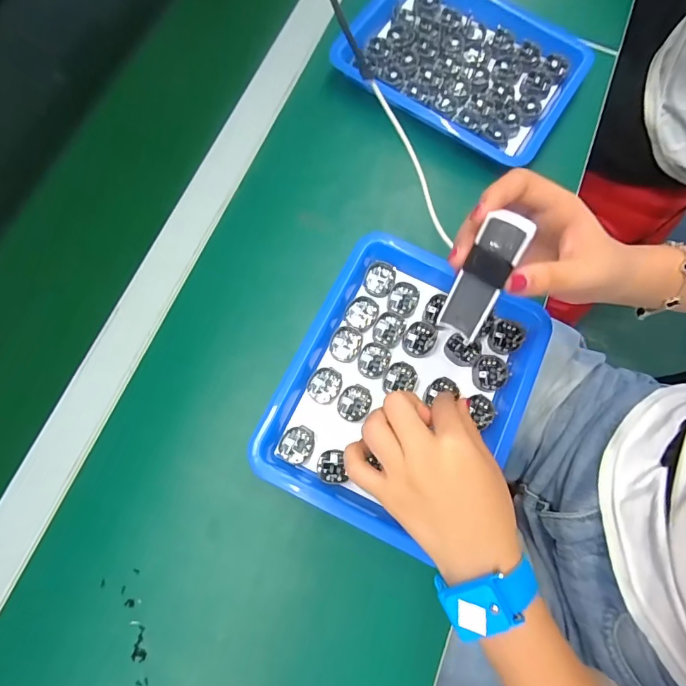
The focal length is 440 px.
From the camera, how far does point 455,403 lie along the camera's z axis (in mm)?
313

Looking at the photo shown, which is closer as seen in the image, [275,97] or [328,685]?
[328,685]

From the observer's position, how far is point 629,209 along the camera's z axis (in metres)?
0.72

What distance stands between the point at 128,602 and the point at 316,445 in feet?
0.55

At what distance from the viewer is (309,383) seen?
343 millimetres

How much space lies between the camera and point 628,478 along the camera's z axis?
13.88 inches

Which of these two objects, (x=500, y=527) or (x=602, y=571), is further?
(x=602, y=571)

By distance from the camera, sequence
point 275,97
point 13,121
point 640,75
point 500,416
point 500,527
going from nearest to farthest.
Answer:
point 500,527
point 500,416
point 275,97
point 640,75
point 13,121

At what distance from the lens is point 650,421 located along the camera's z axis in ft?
1.25

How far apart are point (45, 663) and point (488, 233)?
0.40 m

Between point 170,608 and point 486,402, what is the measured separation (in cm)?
27.7

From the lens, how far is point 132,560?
1.030 ft

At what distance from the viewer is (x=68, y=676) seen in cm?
29.0

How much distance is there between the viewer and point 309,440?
1.094 ft

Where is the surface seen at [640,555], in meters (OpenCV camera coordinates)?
(0.226, 0.162, 0.328)

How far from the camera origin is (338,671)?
298mm

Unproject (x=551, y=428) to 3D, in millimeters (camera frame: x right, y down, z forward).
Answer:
(213, 87, 444)

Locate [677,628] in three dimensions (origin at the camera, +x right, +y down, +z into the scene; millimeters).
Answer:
(241, 206, 311)

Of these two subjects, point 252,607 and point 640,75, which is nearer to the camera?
point 252,607

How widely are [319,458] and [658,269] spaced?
270mm

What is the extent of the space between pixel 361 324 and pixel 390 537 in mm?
162

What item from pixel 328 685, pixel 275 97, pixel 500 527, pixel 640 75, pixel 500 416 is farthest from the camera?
pixel 640 75

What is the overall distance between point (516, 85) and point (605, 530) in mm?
418
